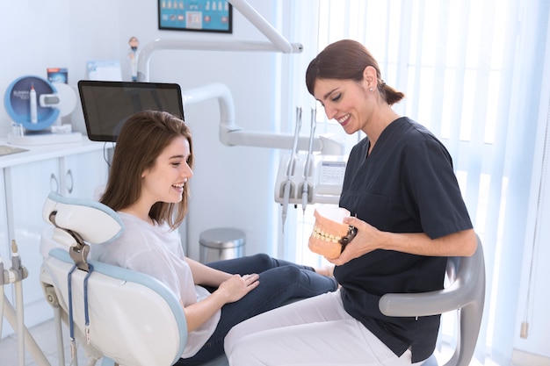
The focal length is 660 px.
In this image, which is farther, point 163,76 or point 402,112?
point 163,76

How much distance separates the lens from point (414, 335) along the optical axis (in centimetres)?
152

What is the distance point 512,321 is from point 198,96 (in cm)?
149

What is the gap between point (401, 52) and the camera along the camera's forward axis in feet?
8.42

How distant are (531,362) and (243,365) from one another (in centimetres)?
161

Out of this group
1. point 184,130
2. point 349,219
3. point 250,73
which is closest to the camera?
point 349,219

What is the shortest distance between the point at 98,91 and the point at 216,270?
0.70 meters

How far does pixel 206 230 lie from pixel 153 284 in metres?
1.76

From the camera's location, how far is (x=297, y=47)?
228 centimetres

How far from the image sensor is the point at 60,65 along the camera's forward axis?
3.25 metres

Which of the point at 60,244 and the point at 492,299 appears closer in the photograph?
the point at 60,244

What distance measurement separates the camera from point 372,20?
2641mm

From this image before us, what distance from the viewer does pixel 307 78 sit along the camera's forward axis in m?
1.63

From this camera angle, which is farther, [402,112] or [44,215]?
[402,112]

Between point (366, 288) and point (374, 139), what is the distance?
0.37 meters

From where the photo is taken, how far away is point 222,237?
3.07m

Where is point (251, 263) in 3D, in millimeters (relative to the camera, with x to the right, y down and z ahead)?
(-71, 246, 2016)

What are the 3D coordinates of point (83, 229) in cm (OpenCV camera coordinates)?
(-40, 10, 140)

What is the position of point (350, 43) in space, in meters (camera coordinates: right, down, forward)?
(0.18, -0.33, 1.57)

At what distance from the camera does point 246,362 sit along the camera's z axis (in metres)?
1.52

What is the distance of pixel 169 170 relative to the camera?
1.68 meters

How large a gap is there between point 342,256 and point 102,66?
2120mm

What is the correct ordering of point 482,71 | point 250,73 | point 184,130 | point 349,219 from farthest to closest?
point 250,73 → point 482,71 → point 184,130 → point 349,219
